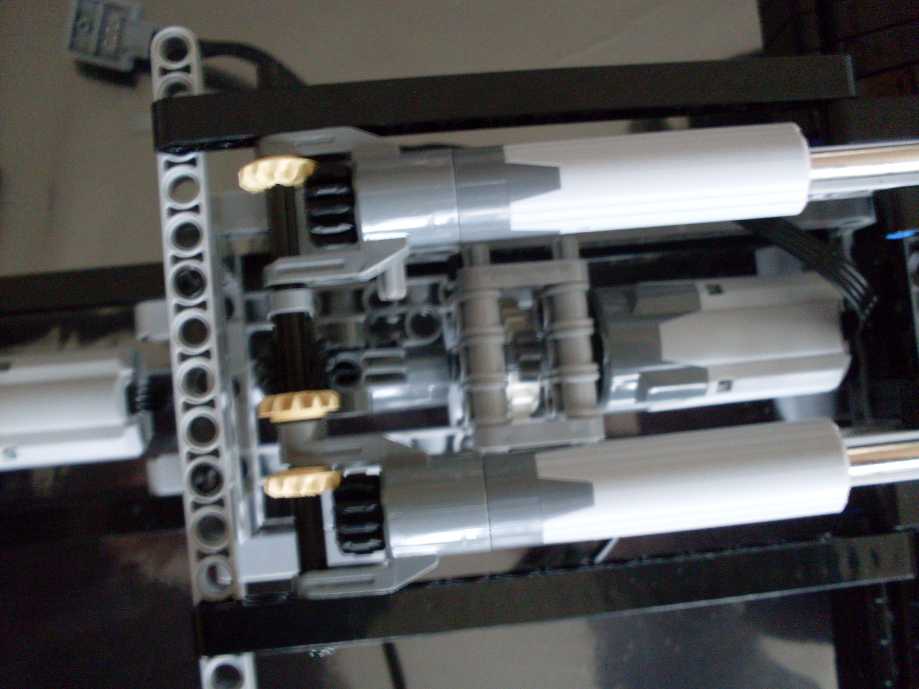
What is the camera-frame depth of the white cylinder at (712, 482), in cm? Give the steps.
Edge pixels: (543, 519), (849, 484)
Actual size parallel to the image plane ≈ 4.8 cm
Size in pixels = sqrt((849 - 543)^2 + (519 - 484)^2) = 308 px
Focal length ≈ 1010 px
Distance = focal length * actual size / size in pixels = 1010 * 4.8 / 308 = 15.7 cm
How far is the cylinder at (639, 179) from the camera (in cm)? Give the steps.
Edge pixels: (510, 202), (809, 177)
Actual size parallel to the image plane ≈ 4.8 cm
Size in pixels = sqrt((809 - 510)^2 + (202 - 177)^2) = 300 px
Distance = focal length * actual size / size in pixels = 1010 * 4.8 / 300 = 16.2 cm
